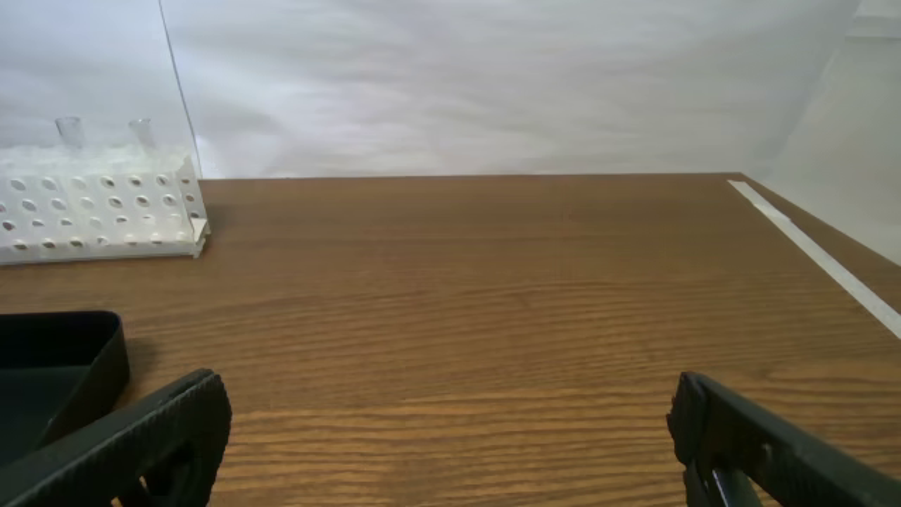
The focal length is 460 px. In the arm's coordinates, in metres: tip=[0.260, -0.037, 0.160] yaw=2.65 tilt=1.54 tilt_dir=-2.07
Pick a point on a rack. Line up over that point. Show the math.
Rack: at (97, 209)
Spot straight below the gripper: below the image
Gap right in the image ≈ -0.308 m
Gap up in the image ≈ 0.292 m
Image right, in the arm's axes = (cos(yaw), sin(yaw)) = (cos(2.65), sin(2.65)) = (-0.882, 0.472)
Image up, in the arm's axes = (-sin(yaw), cos(yaw)) = (-0.472, -0.882)
Move = gap right · image right + gap up · image up = -0.308 · (-0.882, 0.472) + 0.292 · (-0.472, -0.882) = (0.134, -0.403) m
New position = tip + move = (0.260, -0.037) + (0.134, -0.403) = (0.394, -0.440) m
Length of the move = √(0.134² + (-0.403)²) = 0.425 m
Lined up before moving (within 0.02 m)? 0.425 ≥ 0.02, so no
